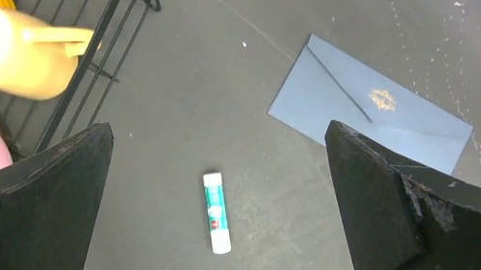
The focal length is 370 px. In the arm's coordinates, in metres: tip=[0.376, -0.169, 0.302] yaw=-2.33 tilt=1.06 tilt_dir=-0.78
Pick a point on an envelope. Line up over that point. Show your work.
Envelope: at (327, 87)
Going straight down, the gripper lands at: (212, 147)
Error right in the picture ≈ 0.136 m
Error up in the picture ≈ 0.069 m
Picture right, in the arm's axes = (cos(yaw), sin(yaw)) = (cos(-2.33), sin(-2.33)) = (-0.688, -0.725)
Picture up, in the arm's axes = (-sin(yaw), cos(yaw)) = (0.725, -0.688)
Move = error right * picture right + error up * picture up = 0.136 * (-0.688, -0.725) + 0.069 * (0.725, -0.688) = (-0.044, -0.146) m
Goal = tip + move = (0.376, -0.169) + (-0.044, -0.146) = (0.332, -0.315) m
Distance to move = sqrt((-0.044)^2 + (-0.146)^2) = 0.152 m
Lined up before moving (within 0.02 m)? 0.152 >= 0.02, so no
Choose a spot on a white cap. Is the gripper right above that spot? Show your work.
White cap: at (219, 236)
Going straight down, the gripper lands at: (212, 147)
Error right in the picture ≈ 0.007 m
Error up in the picture ≈ -0.095 m
Picture right, in the arm's axes = (cos(yaw), sin(yaw)) = (cos(-2.33), sin(-2.33)) = (-0.688, -0.725)
Picture up, in the arm's axes = (-sin(yaw), cos(yaw)) = (0.725, -0.688)
Move = error right * picture right + error up * picture up = 0.007 * (-0.688, -0.725) + (-0.095) * (0.725, -0.688) = (-0.074, 0.060) m
Goal = tip + move = (0.376, -0.169) + (-0.074, 0.060) = (0.302, -0.109) m
Distance to move = sqrt((-0.074)^2 + 0.060^2) = 0.095 m
Lined up (within 0.02 m)? 0.095 >= 0.02, so no
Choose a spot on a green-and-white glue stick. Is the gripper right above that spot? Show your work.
Green-and-white glue stick: at (213, 180)
Going straight down, the gripper lands at: (212, 147)
Error right in the picture ≈ 0.000 m
Error up in the picture ≈ -0.037 m
Picture right, in the arm's axes = (cos(yaw), sin(yaw)) = (cos(-2.33), sin(-2.33)) = (-0.688, -0.725)
Picture up, in the arm's axes = (-sin(yaw), cos(yaw)) = (0.725, -0.688)
Move = error right * picture right + error up * picture up = 0.000 * (-0.688, -0.725) + (-0.037) * (0.725, -0.688) = (-0.027, 0.025) m
Goal = tip + move = (0.376, -0.169) + (-0.027, 0.025) = (0.349, -0.144) m
Distance to move = sqrt((-0.027)^2 + 0.025^2) = 0.037 m
Lined up (within 0.02 m)? 0.037 >= 0.02, so no
